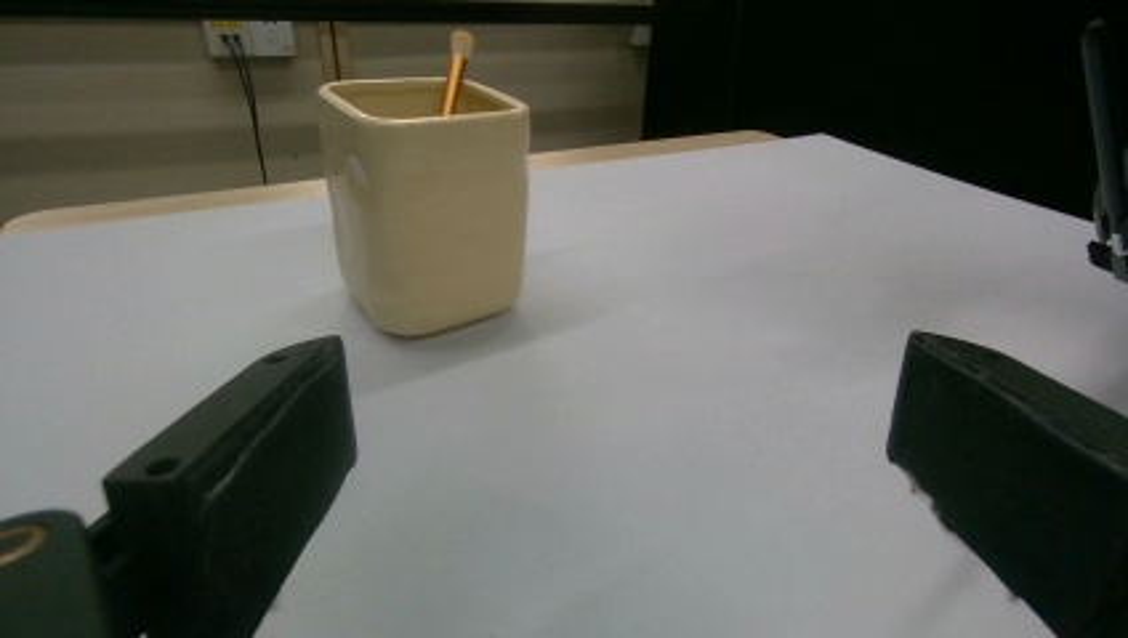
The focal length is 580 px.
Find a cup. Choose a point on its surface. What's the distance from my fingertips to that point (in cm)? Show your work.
Where the fingertips would meet: pixel (614, 356), depth ≈ 11.4 cm
Cup: pixel (426, 200), depth ≈ 25.2 cm
Forward = object depth − fingertip depth = 25.2 − 11.4 = 13.8 cm
Right of the fingertips ≈ -7.0 cm
Down from the fingertips ≈ -5.9 cm
Straight-line distance = √(forward² + right² + down²) = √(13.8² + (-7.0)² + (-5.9)²) = 16.6 cm
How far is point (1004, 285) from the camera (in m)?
0.398
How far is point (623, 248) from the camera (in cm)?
40.2
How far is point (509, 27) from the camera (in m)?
1.567
